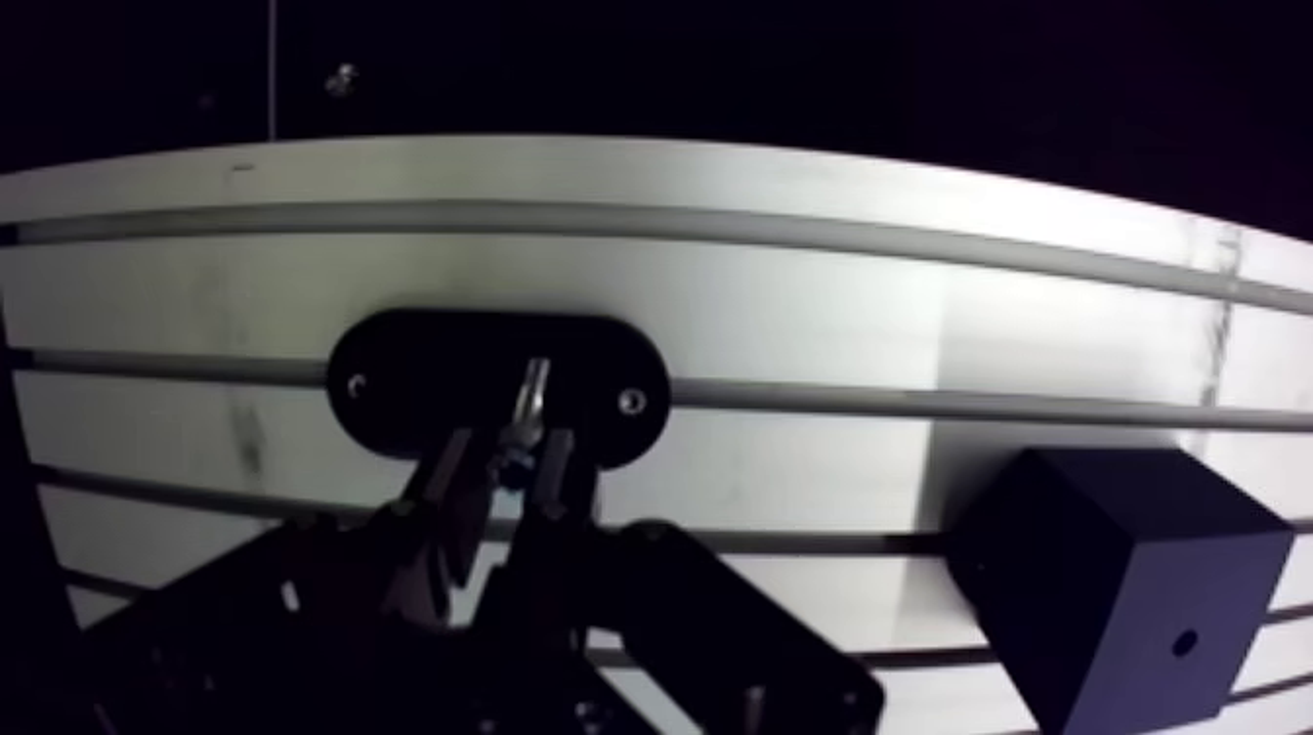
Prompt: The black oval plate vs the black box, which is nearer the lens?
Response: black box

